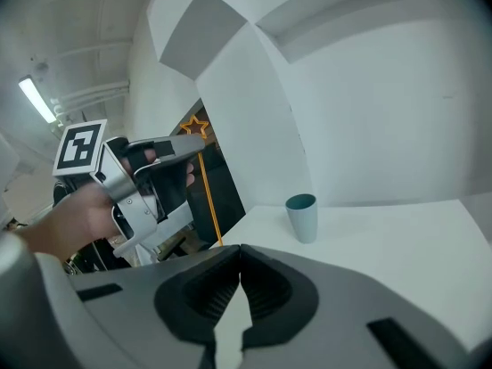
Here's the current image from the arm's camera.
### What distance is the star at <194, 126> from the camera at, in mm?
205 mm

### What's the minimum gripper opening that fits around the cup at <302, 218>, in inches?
2.6 in

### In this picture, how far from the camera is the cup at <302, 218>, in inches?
11.7 in

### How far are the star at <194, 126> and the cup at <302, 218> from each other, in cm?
29.9 cm

